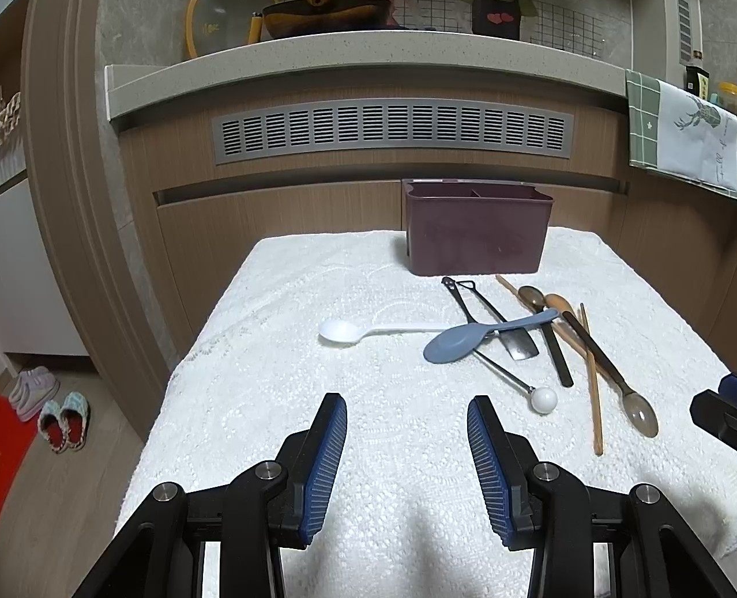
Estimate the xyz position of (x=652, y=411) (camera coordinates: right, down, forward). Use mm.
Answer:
(237, 95, 217)

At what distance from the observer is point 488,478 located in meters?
0.08

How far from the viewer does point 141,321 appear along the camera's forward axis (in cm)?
57.0

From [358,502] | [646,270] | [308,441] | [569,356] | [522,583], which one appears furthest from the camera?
[646,270]

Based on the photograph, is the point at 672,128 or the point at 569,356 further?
the point at 672,128

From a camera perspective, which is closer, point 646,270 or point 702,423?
point 702,423

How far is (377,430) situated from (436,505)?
7.4 cm

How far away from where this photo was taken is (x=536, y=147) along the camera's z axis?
0.49 meters

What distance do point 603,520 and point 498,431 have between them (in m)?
0.04

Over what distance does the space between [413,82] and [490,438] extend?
20.07 inches

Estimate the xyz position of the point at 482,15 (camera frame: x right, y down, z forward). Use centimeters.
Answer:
(31.4, -86.3, 77.6)

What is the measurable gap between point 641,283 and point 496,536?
420 millimetres

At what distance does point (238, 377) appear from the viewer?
299 millimetres

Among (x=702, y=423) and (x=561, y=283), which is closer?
(x=702, y=423)

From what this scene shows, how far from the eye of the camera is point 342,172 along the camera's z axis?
53.1 centimetres

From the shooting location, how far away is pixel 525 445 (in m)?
0.08

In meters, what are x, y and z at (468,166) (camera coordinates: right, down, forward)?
(0.153, -0.210, 0.516)

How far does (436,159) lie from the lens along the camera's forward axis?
0.51 m

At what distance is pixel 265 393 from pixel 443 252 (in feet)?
0.87

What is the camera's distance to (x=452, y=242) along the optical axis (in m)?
0.41

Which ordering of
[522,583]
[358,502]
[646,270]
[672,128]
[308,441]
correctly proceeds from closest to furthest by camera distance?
[308,441] → [522,583] → [358,502] → [672,128] → [646,270]

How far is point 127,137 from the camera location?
47.4 cm

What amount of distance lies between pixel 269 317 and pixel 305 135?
0.29 meters
